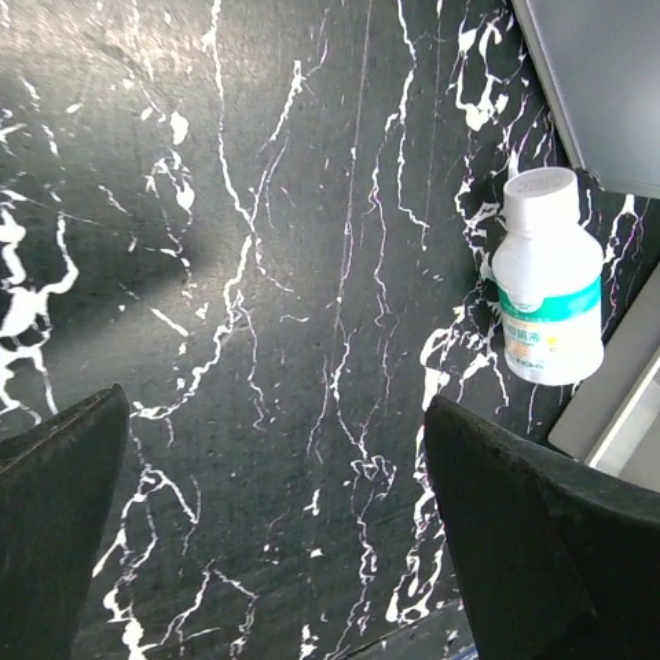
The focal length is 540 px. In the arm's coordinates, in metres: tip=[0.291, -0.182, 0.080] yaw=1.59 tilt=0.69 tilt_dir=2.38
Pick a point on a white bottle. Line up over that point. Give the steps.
White bottle: pixel (550, 260)
Going straight down, the gripper lands at: (190, 328)
Gap right in the picture ≈ 0.149 m
Gap up in the picture ≈ 0.015 m
Picture right, in the arm's axes = (cos(yaw), sin(yaw)) = (cos(1.59), sin(1.59)) = (-0.019, 1.000)
Picture up, in the arm's axes = (-sin(yaw), cos(yaw)) = (-1.000, -0.019)
Move = gap right × picture right + gap up × picture up = 0.149 × (-0.019, 1.000) + 0.015 × (-1.000, -0.019) = (-0.018, 0.149) m
Goal = tip + move = (0.291, -0.182) + (-0.018, 0.149) = (0.273, -0.033) m
Length of the move = √((-0.018)² + 0.149²) = 0.150 m
Lined up already (within 0.02 m)? 0.150 ≥ 0.02, so no
